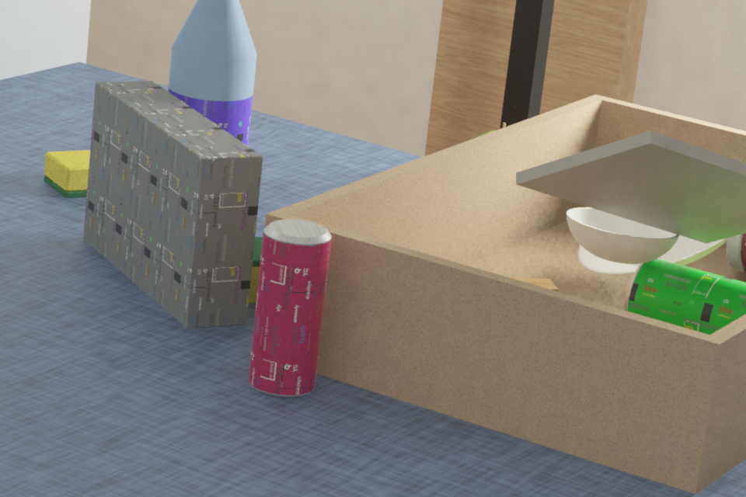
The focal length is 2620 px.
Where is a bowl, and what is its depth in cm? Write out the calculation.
Location: (618, 237)
Edge pixels: (568, 225), (664, 253)
Size in pixels = √((664 - 568)² + (253 - 225)²) = 100 px
True size ≈ 8.6 cm
Distance = focal length × true size / size in pixels = 2620 × 8.6 / 100 = 225.3 cm
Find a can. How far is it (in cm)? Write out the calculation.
Location: (289, 308)
Edge pixels: (280, 398), (298, 220)
Size in pixels = √((298 - 280)² + (398 - 220)²) = 179 px
True size ≈ 14.0 cm
Distance = focal length × true size / size in pixels = 2620 × 14.0 / 179 = 204.9 cm
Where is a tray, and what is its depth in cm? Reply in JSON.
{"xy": [652, 185], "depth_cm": 213.9}
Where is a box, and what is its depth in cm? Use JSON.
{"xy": [172, 203], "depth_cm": 219.6}
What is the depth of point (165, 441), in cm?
194.8
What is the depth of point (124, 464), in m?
1.897
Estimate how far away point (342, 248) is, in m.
2.079
